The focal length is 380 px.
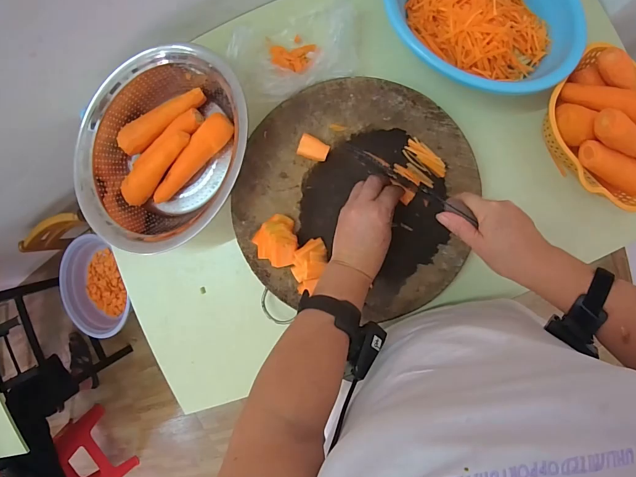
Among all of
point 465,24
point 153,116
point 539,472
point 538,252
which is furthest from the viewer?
point 153,116

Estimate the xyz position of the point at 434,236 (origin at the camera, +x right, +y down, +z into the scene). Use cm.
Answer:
(15.4, -0.4, 48.8)

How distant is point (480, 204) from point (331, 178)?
20.9 cm

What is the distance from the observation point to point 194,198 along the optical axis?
571 millimetres

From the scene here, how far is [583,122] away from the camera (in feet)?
1.247

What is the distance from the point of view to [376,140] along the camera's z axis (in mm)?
497

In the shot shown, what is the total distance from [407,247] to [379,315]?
100mm

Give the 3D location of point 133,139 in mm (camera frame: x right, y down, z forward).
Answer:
(-290, -155, 524)

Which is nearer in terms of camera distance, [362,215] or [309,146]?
[362,215]

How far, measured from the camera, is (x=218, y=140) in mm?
531

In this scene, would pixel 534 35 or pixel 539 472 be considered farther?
pixel 534 35

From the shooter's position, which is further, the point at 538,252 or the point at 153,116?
the point at 153,116

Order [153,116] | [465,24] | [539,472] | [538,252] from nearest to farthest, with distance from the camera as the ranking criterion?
[539,472] < [538,252] < [465,24] < [153,116]

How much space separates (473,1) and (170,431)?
1681 mm

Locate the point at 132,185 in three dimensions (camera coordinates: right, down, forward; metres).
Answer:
(-0.295, -0.086, 0.543)

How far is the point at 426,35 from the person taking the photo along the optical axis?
1.518 feet

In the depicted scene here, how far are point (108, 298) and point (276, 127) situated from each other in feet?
2.924

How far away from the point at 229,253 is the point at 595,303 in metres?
0.495

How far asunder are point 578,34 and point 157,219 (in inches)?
27.18

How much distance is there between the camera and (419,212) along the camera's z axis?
48.8 cm

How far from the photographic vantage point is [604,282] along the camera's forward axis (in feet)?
0.926

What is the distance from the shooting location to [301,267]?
0.499 metres

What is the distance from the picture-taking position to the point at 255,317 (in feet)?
1.870
